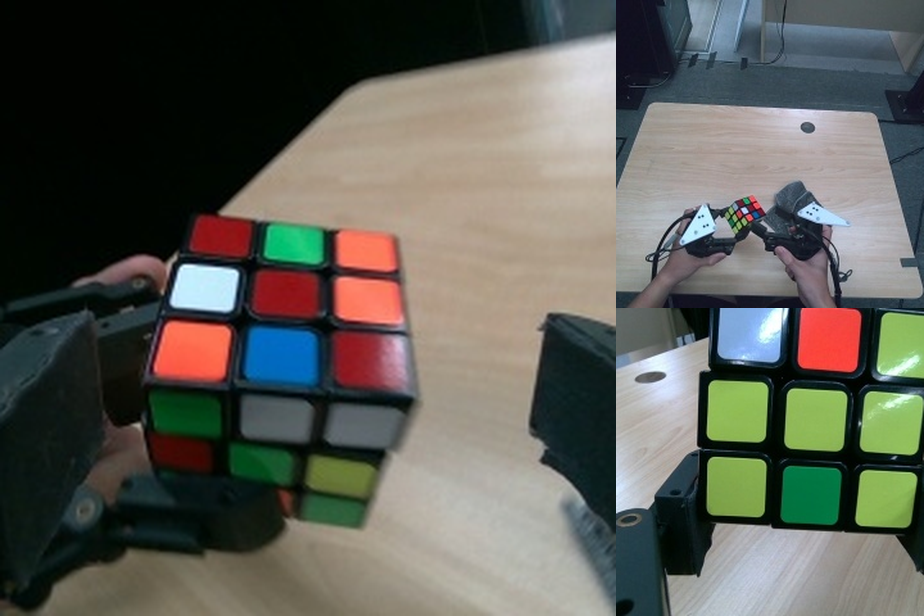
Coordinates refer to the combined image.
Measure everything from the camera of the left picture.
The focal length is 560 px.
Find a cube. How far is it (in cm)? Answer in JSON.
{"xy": [281, 360], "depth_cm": 12.0}
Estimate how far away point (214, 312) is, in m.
0.128
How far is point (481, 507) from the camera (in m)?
0.225
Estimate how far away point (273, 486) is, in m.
0.137
